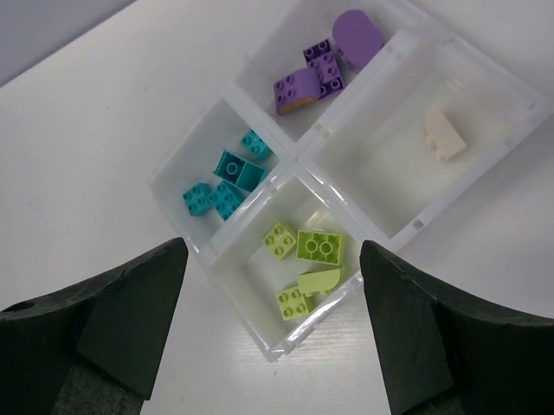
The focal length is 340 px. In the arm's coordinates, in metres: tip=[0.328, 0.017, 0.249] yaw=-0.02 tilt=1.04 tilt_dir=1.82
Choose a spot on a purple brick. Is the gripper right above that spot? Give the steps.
Purple brick: pixel (297, 90)
Spot straight below the gripper: (371, 244)
Error right in the image ≈ -0.066 m
Error up in the image ≈ 0.163 m
Image right, in the arm's axes = (cos(yaw), sin(yaw)) = (cos(-0.02), sin(-0.02)) = (1.000, -0.020)
Image up, in the arm's axes = (-sin(yaw), cos(yaw)) = (0.020, 1.000)
Move = error right * image right + error up * image up = -0.066 * (1.000, -0.020) + 0.163 * (0.020, 1.000) = (-0.063, 0.164) m
New position = tip + move = (0.328, 0.017) + (-0.063, 0.164) = (0.265, 0.181) m
Distance to move = sqrt((-0.063)^2 + 0.164^2) = 0.176 m
Lined up (within 0.02 m)? 0.176 >= 0.02, so no
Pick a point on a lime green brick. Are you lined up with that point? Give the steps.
Lime green brick: pixel (318, 246)
Spot straight below the gripper: (371, 244)
Error right in the image ≈ -0.053 m
Error up in the image ≈ -0.003 m
Image right, in the arm's axes = (cos(yaw), sin(yaw)) = (cos(-0.02), sin(-0.02)) = (1.000, -0.020)
Image up, in the arm's axes = (-sin(yaw), cos(yaw)) = (0.020, 1.000)
Move = error right * image right + error up * image up = -0.053 * (1.000, -0.020) + (-0.003) * (0.020, 1.000) = (-0.053, -0.002) m
New position = tip + move = (0.328, 0.017) + (-0.053, -0.002) = (0.275, 0.015) m
Distance to move = sqrt((-0.053)^2 + (-0.002)^2) = 0.053 m
Lined up (within 0.02 m)? 0.053 >= 0.02, so no
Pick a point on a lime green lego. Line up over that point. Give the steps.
Lime green lego: pixel (295, 306)
Spot straight below the gripper: (371, 244)
Error right in the image ≈ -0.080 m
Error up in the image ≈ -0.067 m
Image right, in the arm's axes = (cos(yaw), sin(yaw)) = (cos(-0.02), sin(-0.02)) = (1.000, -0.020)
Image up, in the arm's axes = (-sin(yaw), cos(yaw)) = (0.020, 1.000)
Move = error right * image right + error up * image up = -0.080 * (1.000, -0.020) + (-0.067) * (0.020, 1.000) = (-0.081, -0.065) m
New position = tip + move = (0.328, 0.017) + (-0.081, -0.065) = (0.247, -0.048) m
Distance to move = sqrt((-0.081)^2 + (-0.065)^2) = 0.104 m
Lined up to begin with (within 0.02 m)? 0.104 >= 0.02, so no
